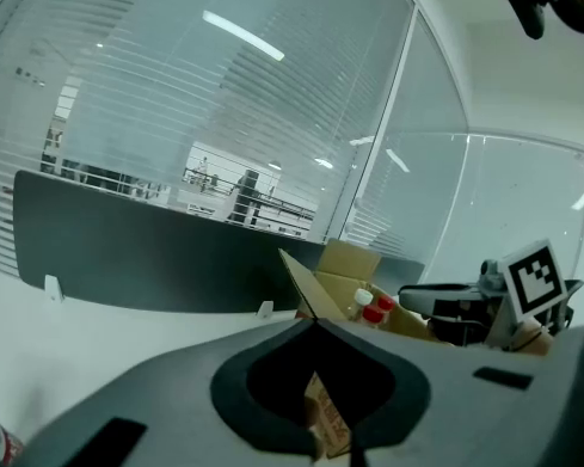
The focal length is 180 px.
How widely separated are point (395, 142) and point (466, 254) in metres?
1.215

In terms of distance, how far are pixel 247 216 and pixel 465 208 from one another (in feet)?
5.621

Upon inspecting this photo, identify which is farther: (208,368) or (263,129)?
(263,129)

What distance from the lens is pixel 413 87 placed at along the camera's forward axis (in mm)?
582

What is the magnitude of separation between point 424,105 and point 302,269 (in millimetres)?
1025

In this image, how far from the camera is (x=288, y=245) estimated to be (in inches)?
19.02

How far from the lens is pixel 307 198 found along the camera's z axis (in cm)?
54.6

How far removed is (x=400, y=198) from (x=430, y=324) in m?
0.720

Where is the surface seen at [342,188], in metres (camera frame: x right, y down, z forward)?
(0.172, -0.158, 0.594)

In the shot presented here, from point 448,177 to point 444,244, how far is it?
579mm

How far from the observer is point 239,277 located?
1.459 ft

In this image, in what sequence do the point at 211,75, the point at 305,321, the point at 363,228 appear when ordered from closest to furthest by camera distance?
the point at 305,321, the point at 211,75, the point at 363,228

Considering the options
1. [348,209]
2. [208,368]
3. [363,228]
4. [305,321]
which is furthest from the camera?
[363,228]

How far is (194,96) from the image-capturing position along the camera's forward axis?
32.1 centimetres

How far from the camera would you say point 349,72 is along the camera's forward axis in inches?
17.36

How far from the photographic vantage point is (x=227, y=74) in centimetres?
32.9

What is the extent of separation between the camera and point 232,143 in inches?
15.79

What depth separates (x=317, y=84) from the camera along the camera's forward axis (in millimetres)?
421

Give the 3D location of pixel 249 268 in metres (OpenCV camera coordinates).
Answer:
(-0.109, 0.087, 0.449)

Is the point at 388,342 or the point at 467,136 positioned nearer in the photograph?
the point at 388,342

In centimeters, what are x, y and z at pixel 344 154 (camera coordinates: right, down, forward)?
(17.1, -26.4, 54.9)

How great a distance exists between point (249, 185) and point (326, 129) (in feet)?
0.945
